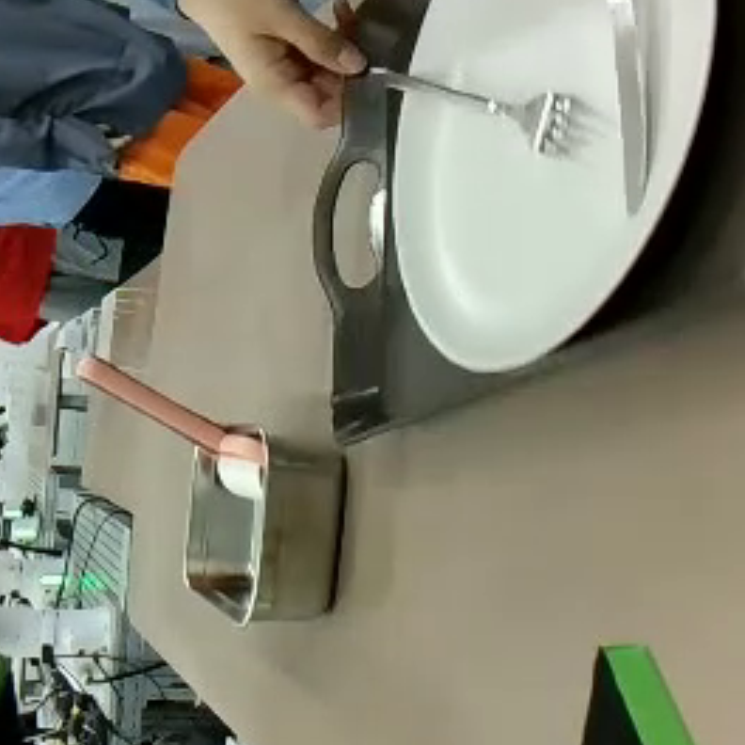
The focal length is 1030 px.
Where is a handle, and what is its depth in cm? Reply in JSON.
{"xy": [117, 385], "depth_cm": 65.8}
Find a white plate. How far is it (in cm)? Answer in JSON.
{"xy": [520, 244], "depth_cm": 45.4}
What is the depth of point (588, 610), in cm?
39.7
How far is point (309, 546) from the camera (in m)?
0.619
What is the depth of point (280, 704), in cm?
70.5
